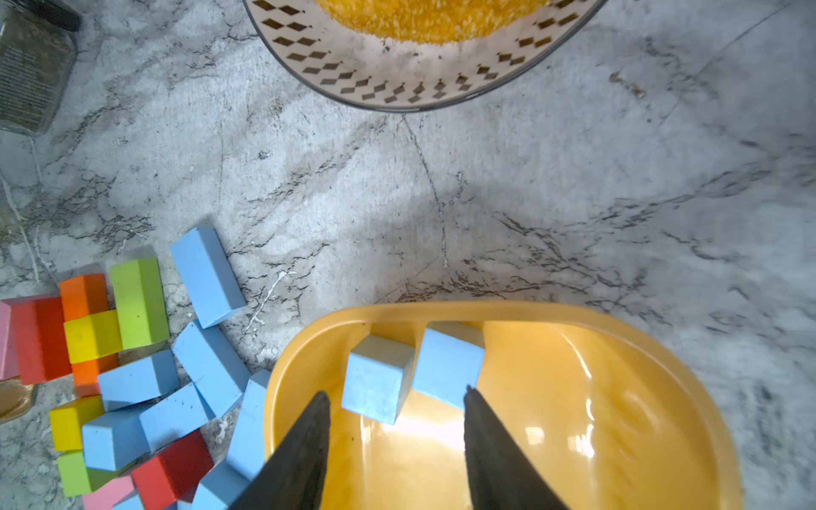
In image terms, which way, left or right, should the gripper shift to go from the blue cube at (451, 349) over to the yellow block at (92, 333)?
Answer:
left
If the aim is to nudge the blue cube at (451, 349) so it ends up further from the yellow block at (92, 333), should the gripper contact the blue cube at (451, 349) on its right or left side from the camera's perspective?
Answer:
left
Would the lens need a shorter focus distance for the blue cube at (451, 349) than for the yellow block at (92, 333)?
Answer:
yes
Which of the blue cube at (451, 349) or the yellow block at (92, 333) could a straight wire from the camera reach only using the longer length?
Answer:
the yellow block
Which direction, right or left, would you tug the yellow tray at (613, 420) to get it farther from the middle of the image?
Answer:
right
